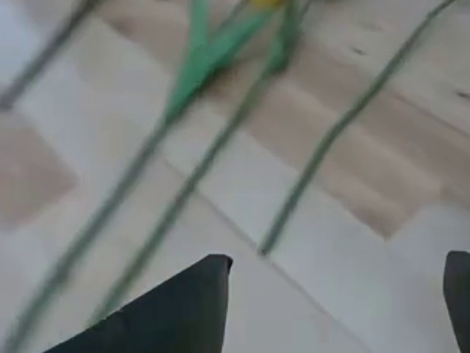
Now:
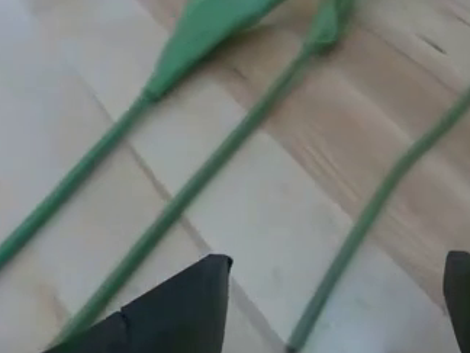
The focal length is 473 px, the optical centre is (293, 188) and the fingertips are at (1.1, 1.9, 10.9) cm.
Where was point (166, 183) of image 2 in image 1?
[184, 172]
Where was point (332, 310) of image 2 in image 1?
[289, 226]
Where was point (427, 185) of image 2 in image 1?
[349, 145]
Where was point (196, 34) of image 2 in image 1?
[192, 73]
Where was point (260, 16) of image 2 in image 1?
[232, 54]
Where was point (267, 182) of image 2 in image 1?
[245, 160]
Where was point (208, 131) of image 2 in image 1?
[205, 135]
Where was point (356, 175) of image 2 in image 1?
[303, 146]
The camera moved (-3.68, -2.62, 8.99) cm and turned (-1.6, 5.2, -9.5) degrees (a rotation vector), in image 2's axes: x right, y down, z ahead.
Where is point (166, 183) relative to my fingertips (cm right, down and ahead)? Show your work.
Match in image 1: (184, 172)
Lens distortion: small
With the camera's turn undone = (184, 172) rotated by (1.6, -5.2, 9.5) degrees = (143, 136)
Parallax in y = 136 - 183 = -47 px
Pixels from centre = 136 - 188 = -52 px
Depth = (focal length · move down - pixels from centre · move ahead) / parallax = (473 · (-2.62) - (-52) · 8.99) / (-47) = (-1239.26 - (-467.48)) / (-47) = -771.78 / (-47) = 16.4 cm
Right of the camera = (x - centre x) · depth / focal length = (166 - 293) · 16.4 / 473 = -4.4 cm
Down from the camera = (y - centre y) · depth / focal length = (183 - 188) · 16.4 / 473 = -0.2 cm
From the fingertips = (right, down, depth) - fingertips = (-4.4, -0.2, 16.4) - (1.1, 1.9, 10.9) = (-5.5, -2.1, 5.5) cm
Between the fingers? no
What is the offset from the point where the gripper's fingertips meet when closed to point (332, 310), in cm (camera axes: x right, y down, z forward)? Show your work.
Match in image 1: (289, 226)
Lens distortion: small
With the camera's turn undone = (289, 226) rotated by (1.6, -5.2, 9.5) degrees = (241, 208)
Parallax in y = 208 - 310 = -102 px
Pixels from centre = 208 - 188 = 20 px
Depth = (focal length · move down - pixels from centre · move ahead) / parallax = (473 · (-2.62) - 20 · 8.99) / (-102) = (-1239.26 - 179.8) / (-102) = -1419.06 / (-102) = 13.9 cm
Right of the camera = (x - centre x) · depth / focal length = (332 - 293) · 13.9 / 473 = 1.1 cm
Down from the camera = (y - centre y) · depth / focal length = (310 - 188) · 13.9 / 473 = 3.6 cm
From the fingertips = (right, down, depth) - fingertips = (1.1, 3.6, 13.9) - (1.1, 1.9, 10.9) = (0.0, 1.7, 3.0) cm
Between the fingers? no
